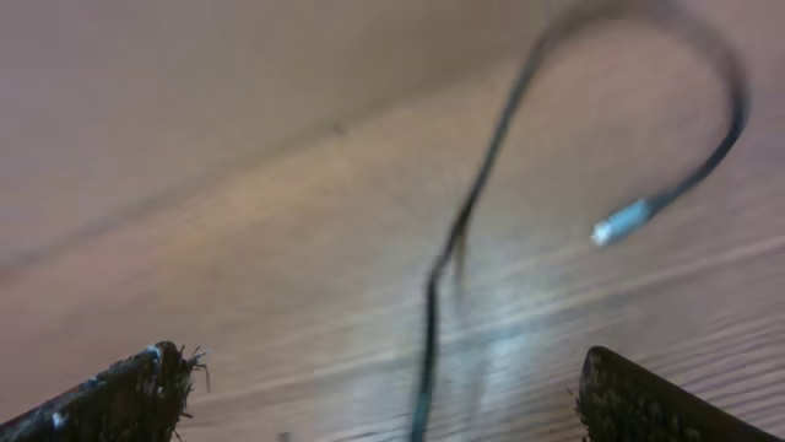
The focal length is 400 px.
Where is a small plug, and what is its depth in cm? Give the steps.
Location: (626, 221)
Edge pixels: (594, 240), (650, 206)
Size in the image = √((650 - 594)² + (240 - 206)²) = 66 px
Actual size ≈ 3.4 cm
Distance from the camera = focal length · actual size / size in the image = 400 · 3.4 / 66 = 20.6 cm
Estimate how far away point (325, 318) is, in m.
0.244
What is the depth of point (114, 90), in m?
0.225
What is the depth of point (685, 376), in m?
0.181
